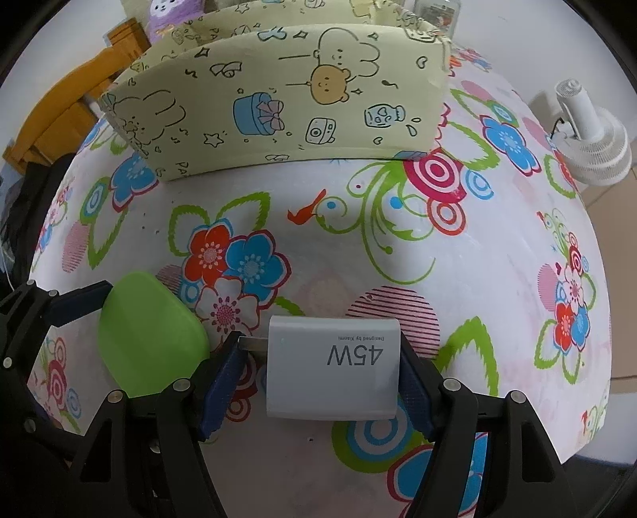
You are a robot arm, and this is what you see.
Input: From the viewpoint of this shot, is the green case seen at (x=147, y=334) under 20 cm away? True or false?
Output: true
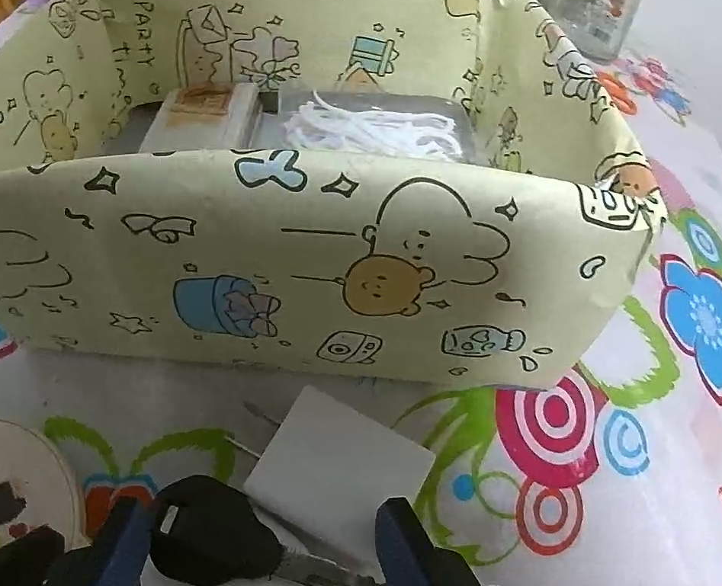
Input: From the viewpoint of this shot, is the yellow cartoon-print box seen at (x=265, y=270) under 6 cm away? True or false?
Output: false
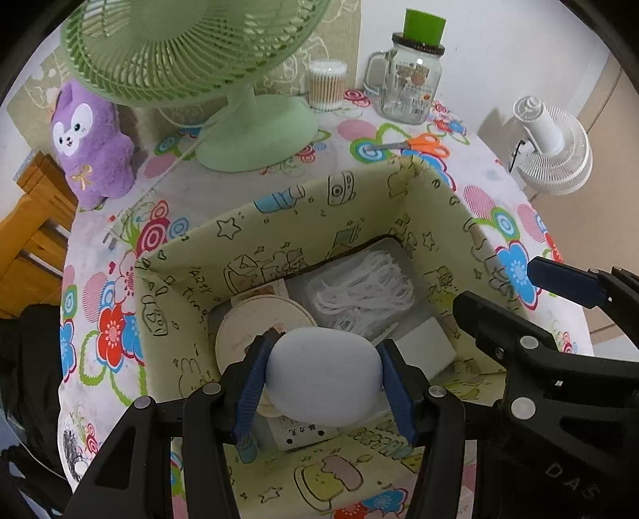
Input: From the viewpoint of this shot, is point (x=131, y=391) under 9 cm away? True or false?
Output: false
